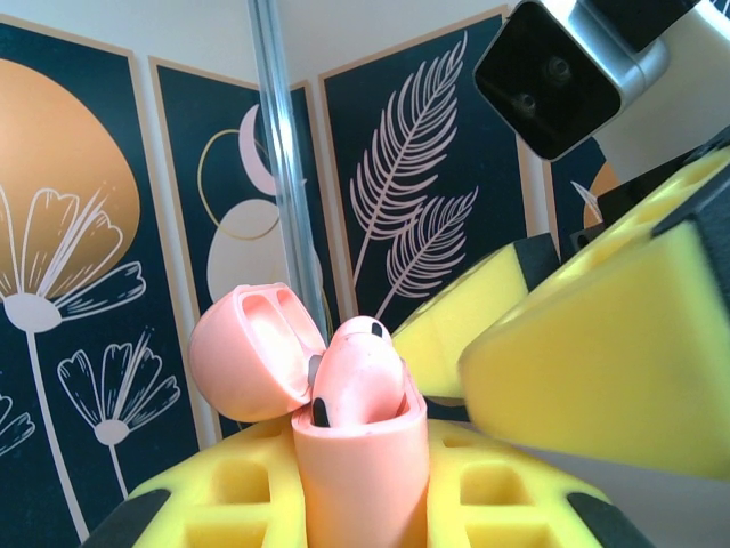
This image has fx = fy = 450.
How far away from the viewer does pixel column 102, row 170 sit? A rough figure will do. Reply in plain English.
From the viewpoint of this photo, pixel column 102, row 170 is 56 centimetres away.
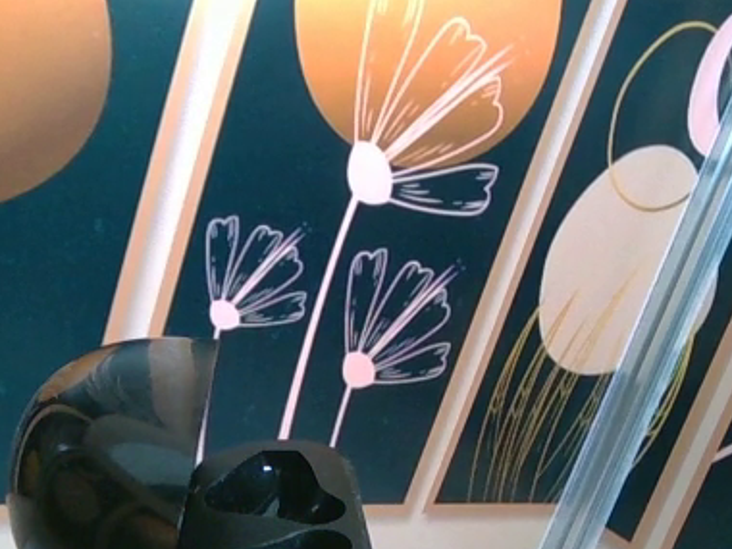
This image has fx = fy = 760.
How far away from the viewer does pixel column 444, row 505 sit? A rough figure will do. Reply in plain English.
From the viewpoint of this photo, pixel column 444, row 505 is 80 centimetres away.
